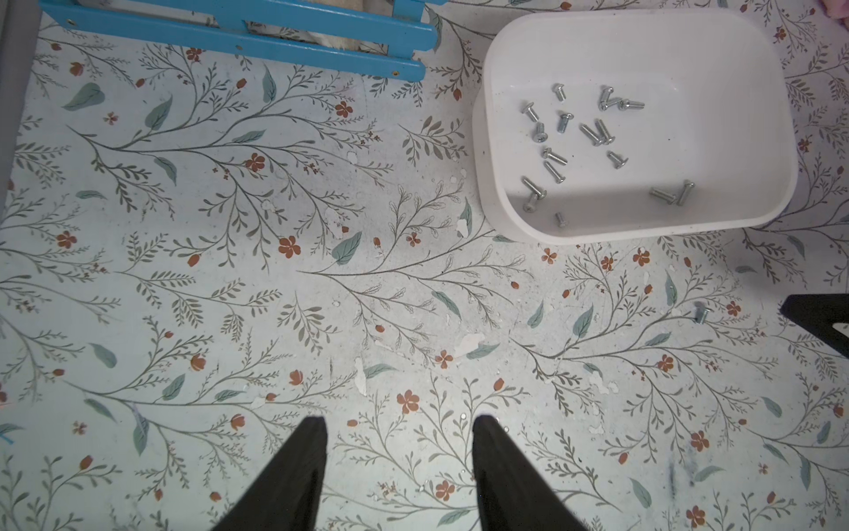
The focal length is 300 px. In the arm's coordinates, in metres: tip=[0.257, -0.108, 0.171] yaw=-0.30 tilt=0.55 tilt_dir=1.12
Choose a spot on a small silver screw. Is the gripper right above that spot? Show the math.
Small silver screw: pixel (549, 153)
Spot straight below the gripper: (388, 341)
Offset right in the picture ≈ 0.150 m
Offset up in the picture ≈ 0.161 m
Picture right, in the arm's axes = (cos(yaw), sin(yaw)) = (cos(-0.30), sin(-0.30)) = (0.955, -0.296)
Picture up, in the arm's axes = (-sin(yaw), cos(yaw)) = (0.296, 0.955)
Move = offset right × picture right + offset up × picture up = 0.150 × (0.955, -0.296) + 0.161 × (0.296, 0.955) = (0.191, 0.109) m
Goal = tip + move = (0.257, -0.108) + (0.191, 0.109) = (0.448, 0.001) m
Length of the move = √(0.191² + 0.109²) = 0.220 m
Lined up (within 0.02 m)? 0.220 ≥ 0.02, so no
